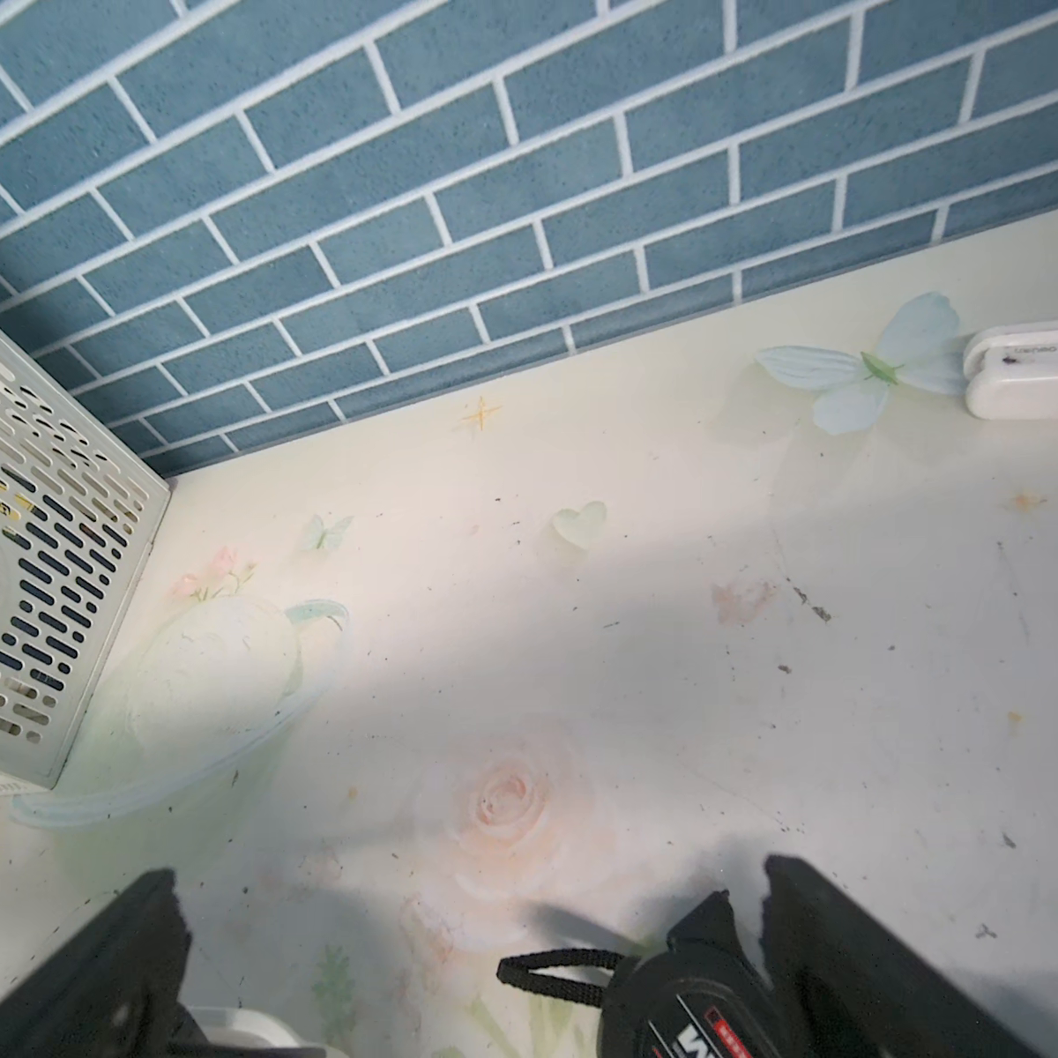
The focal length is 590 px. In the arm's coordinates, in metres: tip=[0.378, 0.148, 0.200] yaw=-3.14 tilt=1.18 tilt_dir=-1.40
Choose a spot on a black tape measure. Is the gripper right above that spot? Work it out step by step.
Black tape measure: pixel (691, 1008)
Where the gripper would land: (626, 984)
Error right in the image ≈ 0.020 m
Error up in the image ≈ -0.007 m
Image right, in the arm's axes = (cos(yaw), sin(yaw)) = (cos(-3.14), sin(-3.14)) = (-1.000, -0.002)
Image up, in the arm's axes = (-sin(yaw), cos(yaw)) = (0.002, -1.000)
Move = error right * image right + error up * image up = 0.020 * (-1.000, -0.002) + (-0.007) * (0.002, -1.000) = (-0.020, 0.007) m
New position = tip + move = (0.378, 0.148) + (-0.020, 0.007) = (0.358, 0.155) m
Distance to move = sqrt((-0.020)^2 + 0.007^2) = 0.021 m
Lined up (within 0.02 m)? 0.021 >= 0.02, so no
